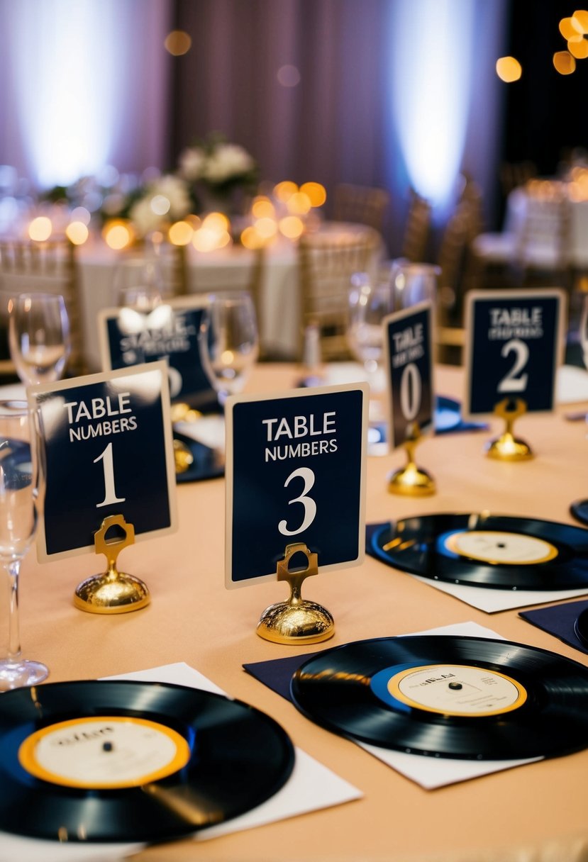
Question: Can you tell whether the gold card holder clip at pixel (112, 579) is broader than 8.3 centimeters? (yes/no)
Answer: no

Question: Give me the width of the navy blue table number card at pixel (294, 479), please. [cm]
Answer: 9.1 centimeters

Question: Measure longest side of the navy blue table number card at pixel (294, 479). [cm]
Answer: 12.8 centimeters

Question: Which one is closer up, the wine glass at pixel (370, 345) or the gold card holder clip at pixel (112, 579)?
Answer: the gold card holder clip

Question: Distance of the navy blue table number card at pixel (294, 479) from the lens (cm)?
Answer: 112.4 centimeters

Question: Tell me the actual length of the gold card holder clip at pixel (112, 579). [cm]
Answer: 6.5 centimeters

